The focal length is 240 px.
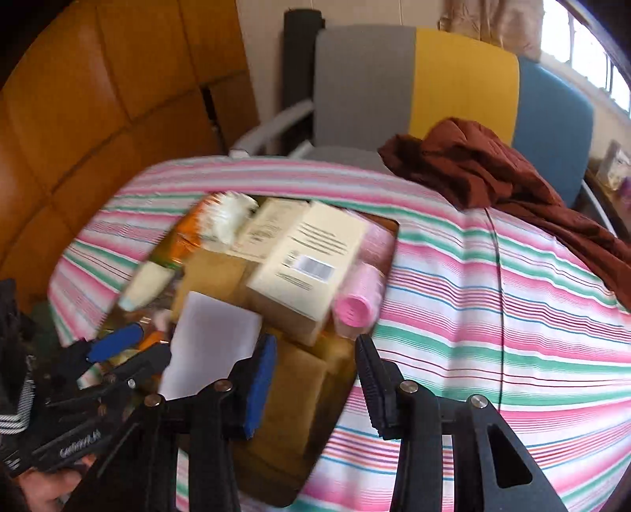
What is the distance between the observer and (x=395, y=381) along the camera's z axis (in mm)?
82

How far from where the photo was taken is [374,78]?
2.088ft

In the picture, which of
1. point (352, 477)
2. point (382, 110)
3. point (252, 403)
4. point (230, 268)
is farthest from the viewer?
point (382, 110)

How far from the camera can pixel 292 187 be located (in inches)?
15.28

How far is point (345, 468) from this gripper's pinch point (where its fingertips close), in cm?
13.0

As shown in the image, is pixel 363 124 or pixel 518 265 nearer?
pixel 518 265

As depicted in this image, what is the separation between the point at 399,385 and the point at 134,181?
798 millimetres

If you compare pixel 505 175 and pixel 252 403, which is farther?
pixel 505 175

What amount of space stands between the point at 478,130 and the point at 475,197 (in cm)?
14.7

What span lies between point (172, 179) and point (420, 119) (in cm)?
82.8

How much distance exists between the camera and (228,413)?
0.065 metres

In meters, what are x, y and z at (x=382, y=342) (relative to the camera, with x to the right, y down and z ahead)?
(0.065, 0.066, 0.215)

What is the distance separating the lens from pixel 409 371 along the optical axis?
0.643ft

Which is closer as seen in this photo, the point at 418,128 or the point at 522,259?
the point at 522,259

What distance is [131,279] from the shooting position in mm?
242

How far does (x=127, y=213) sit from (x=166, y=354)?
0.494 m

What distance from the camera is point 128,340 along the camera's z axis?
0.161 meters

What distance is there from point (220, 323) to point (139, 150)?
852mm

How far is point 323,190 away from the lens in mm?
373

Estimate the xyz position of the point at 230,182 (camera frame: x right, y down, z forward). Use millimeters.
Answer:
(-159, -172, 427)

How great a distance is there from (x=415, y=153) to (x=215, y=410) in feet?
1.431

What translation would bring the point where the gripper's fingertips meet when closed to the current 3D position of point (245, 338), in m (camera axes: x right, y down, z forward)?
(-0.049, 0.011, 0.035)

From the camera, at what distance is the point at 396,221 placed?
312 millimetres

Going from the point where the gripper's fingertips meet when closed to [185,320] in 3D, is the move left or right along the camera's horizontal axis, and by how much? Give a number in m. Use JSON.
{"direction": "left", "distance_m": 0.101}

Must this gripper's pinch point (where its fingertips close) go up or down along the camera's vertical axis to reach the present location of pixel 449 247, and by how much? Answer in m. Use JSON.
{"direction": "up", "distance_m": 0.070}

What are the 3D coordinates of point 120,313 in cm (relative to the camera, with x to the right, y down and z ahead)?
(-24.1, 5.2, 22.9)

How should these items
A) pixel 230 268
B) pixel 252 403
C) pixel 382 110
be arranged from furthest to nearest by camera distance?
pixel 382 110, pixel 230 268, pixel 252 403
